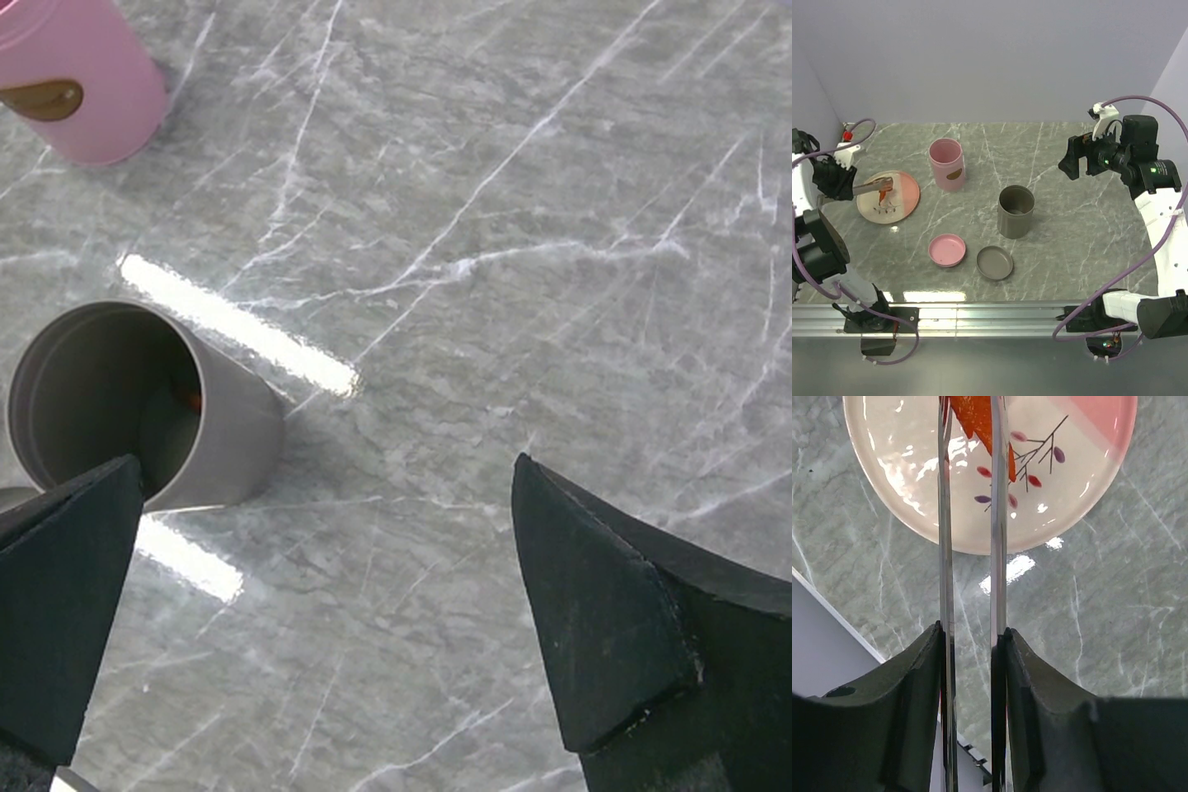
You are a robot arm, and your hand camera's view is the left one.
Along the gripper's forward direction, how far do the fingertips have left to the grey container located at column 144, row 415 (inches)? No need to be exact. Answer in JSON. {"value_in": 8}
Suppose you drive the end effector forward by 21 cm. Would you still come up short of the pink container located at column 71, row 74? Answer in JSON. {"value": true}
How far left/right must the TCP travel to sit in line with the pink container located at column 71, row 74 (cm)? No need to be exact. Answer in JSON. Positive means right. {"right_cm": -17}
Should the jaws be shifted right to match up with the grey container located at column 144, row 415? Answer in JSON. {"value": false}
